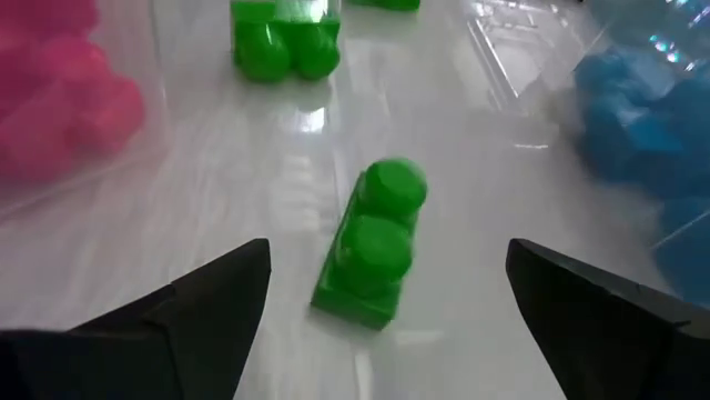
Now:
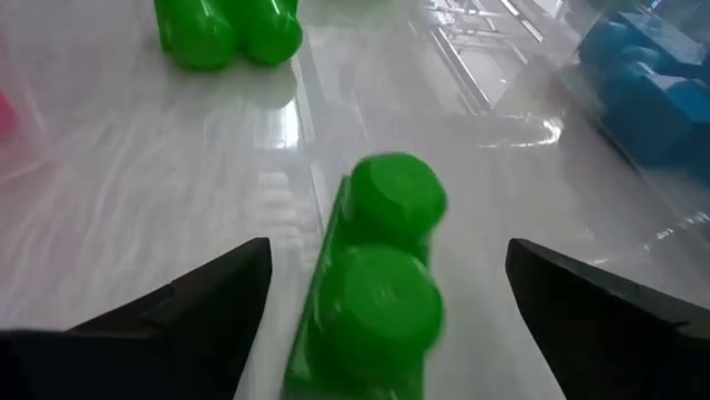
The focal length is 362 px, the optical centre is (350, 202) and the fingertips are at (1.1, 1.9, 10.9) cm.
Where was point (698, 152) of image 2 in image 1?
[644, 174]
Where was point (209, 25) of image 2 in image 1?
[271, 49]
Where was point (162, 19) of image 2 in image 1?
[238, 43]
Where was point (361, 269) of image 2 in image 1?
[366, 229]
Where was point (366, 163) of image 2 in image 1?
[376, 166]
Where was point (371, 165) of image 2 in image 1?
[379, 167]
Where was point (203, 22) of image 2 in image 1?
[267, 47]
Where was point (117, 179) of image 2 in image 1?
[206, 163]
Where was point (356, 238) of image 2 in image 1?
[366, 210]
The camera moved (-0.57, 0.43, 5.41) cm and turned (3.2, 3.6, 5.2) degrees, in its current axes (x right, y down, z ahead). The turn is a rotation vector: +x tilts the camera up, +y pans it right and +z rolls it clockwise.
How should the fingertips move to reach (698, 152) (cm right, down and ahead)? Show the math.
Match in image 1: (644, 174)
Lens distortion: small
Corrected for the turn = (644, 174) rotated by (-3.2, -3.6, -5.2) degrees = (604, 171)
Shift in x = 604 − 698 = -94 px
Pixels from centre = 604 − 350 = 254 px
Depth = (focal length × move right − pixels from centre × move ahead) ÷ shift = (362 × (-0.57) − 254 × 5.41) ÷ (-94) = (-206.34 − 1374.14) ÷ (-94) = -1580.48 ÷ (-94) = 16.8 cm
Right of the camera ≈ 16.4 cm
Down from the camera ≈ -2.3 cm
Offset = (right, down, depth) − fingertips = (16.4, -2.3, 16.8) − (1.1, 1.9, 10.9) = (15.3, -4.2, 5.9) cm
Between the fingers? no
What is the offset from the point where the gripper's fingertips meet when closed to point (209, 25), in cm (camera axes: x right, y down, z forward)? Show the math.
Match in image 1: (271, 49)
Lens distortion: small
Corrected for the turn = (271, 49) rotated by (-3.2, -3.6, -5.2) degrees = (236, 79)
Shift in y = 79 − 25 = 54 px
Pixels from centre = 79 − 202 = -123 px
Depth = (focal length × move down − pixels from centre × move ahead) ÷ shift = (362 × 0.43 − (-123) × 5.41) ÷ 54 = (155.66 − (-665.43)) ÷ 54 = 821.09 ÷ 54 = 15.2 cm
Right of the camera = (x − centre x) × depth ÷ focal length = (209 − 350) × 15.2 ÷ 362 = -5.9 cm
Down from the camera = (y − centre y) × depth ÷ focal length = (25 − 202) × 15.2 ÷ 362 = -7.4 cm
Offset = (right, down, depth) − fingertips = (-5.9, -7.4, 15.2) − (1.1, 1.9, 10.9) = (-7.0, -9.3, 4.3) cm
Between the fingers? no
